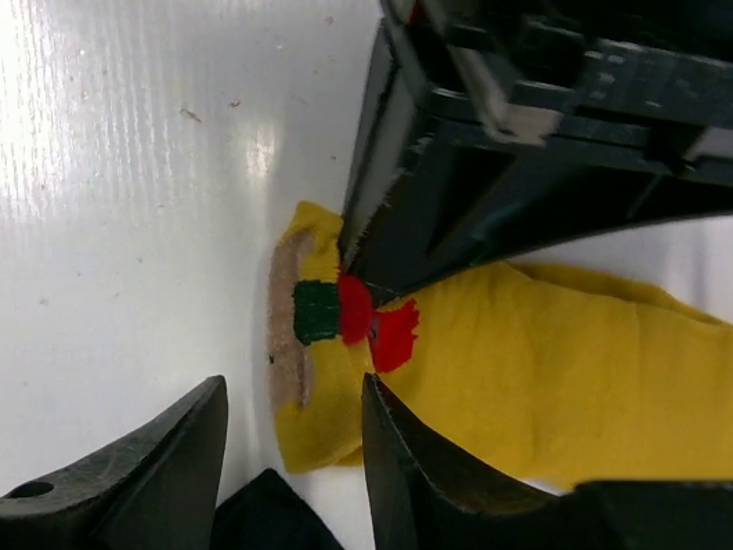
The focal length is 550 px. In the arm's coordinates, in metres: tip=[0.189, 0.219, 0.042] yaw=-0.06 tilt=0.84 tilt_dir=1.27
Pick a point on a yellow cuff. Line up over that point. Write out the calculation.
Yellow cuff: at (321, 339)
Going straight down, the gripper lands at: (281, 381)
Gap right in the picture ≈ 0.010 m
Gap up in the picture ≈ 0.014 m
Picture right, in the arm's axes = (cos(yaw), sin(yaw)) = (cos(-0.06), sin(-0.06)) = (0.998, -0.060)
Picture up, in the arm's axes = (-sin(yaw), cos(yaw)) = (0.060, 0.998)
Move = gap right × picture right + gap up × picture up = 0.010 × (0.998, -0.060) + 0.014 × (0.060, 0.998) = (0.011, 0.013) m
New position = tip + move = (0.189, 0.219) + (0.011, 0.013) = (0.200, 0.232) m
Distance to move = √(0.011² + 0.013²) = 0.017 m
Lined up before moving (within 0.02 m)? 0.017 < 0.02, so yes
